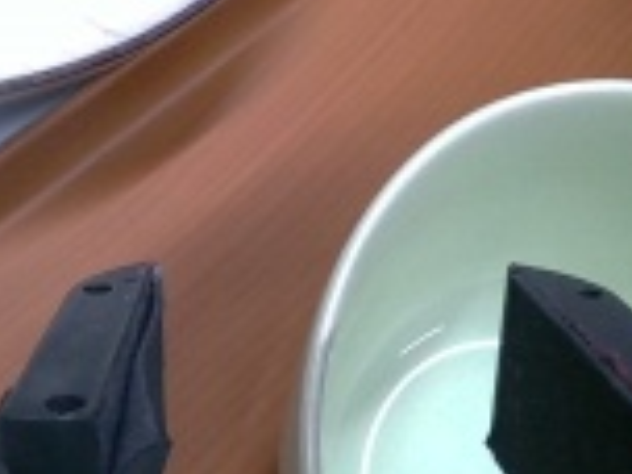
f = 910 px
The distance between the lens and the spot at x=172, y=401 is 6.8 in.
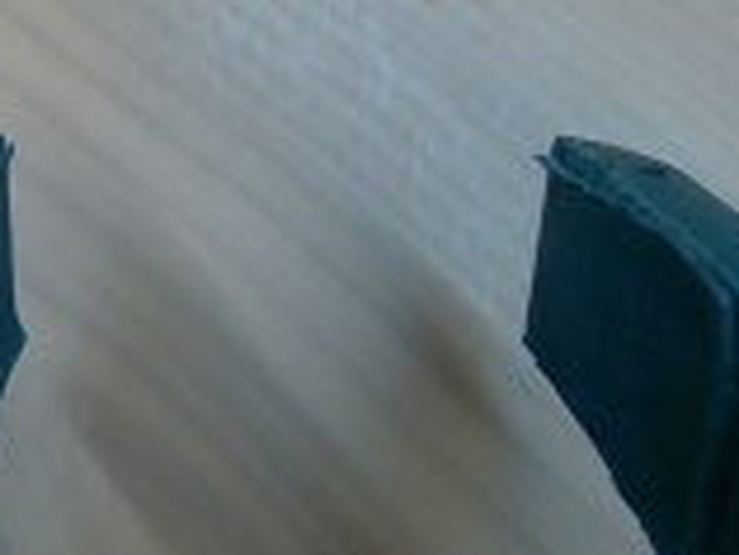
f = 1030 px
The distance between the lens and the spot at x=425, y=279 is 5.0 in.
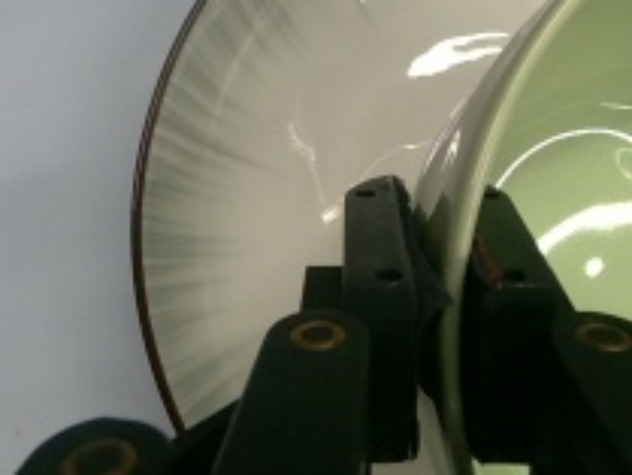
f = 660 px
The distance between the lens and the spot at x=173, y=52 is 5.1 in.
